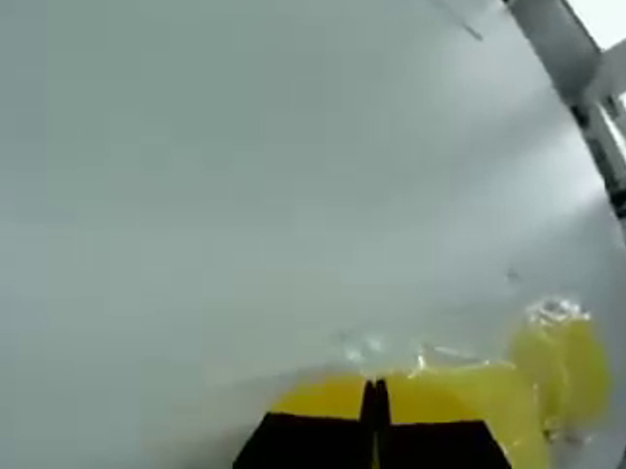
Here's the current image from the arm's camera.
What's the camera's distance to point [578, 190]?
52.4 centimeters
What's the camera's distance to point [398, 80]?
27.8 centimeters
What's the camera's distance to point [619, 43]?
336.7 centimeters
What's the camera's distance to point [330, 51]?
23.7 centimeters
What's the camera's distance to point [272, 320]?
14.6 centimeters
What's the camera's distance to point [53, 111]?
11.8 centimeters
